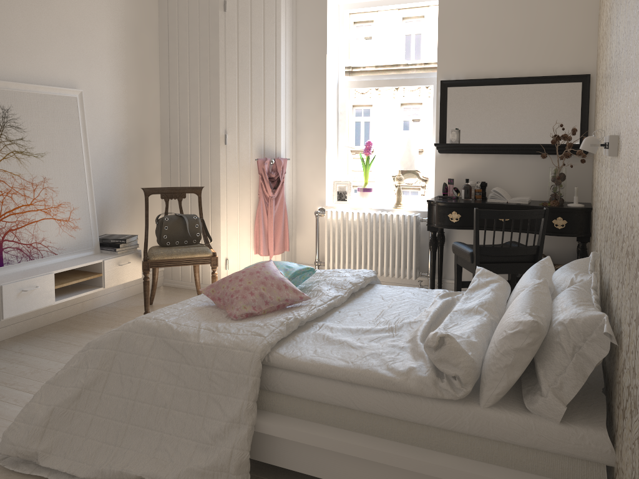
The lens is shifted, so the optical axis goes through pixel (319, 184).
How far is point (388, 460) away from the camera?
5.61 feet

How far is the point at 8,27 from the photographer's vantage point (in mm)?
3406

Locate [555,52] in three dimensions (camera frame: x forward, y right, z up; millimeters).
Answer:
(3979, 1707, 955)

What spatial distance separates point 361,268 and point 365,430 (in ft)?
9.10

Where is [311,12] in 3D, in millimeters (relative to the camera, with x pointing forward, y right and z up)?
(4754, -73, 1480)

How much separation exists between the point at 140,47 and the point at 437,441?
379cm

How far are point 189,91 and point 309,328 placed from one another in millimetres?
2883

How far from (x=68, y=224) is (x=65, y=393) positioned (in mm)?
1799

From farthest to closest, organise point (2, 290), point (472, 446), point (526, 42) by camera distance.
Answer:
point (526, 42), point (2, 290), point (472, 446)

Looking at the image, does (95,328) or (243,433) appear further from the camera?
(95,328)

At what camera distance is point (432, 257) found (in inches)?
162

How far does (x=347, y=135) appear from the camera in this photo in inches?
195

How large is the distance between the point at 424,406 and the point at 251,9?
3.57 m

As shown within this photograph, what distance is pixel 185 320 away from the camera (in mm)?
2247

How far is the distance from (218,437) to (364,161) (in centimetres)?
309

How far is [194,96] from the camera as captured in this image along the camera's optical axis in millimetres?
4532

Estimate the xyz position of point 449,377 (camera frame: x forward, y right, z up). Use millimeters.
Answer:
(1749, 413, -613)

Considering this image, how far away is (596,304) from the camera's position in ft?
5.76

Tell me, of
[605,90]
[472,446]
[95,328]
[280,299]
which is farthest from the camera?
[95,328]

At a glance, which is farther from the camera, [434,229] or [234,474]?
[434,229]

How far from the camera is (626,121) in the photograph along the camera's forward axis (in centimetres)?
157

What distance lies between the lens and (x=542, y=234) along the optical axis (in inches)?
131

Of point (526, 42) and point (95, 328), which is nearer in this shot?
point (95, 328)
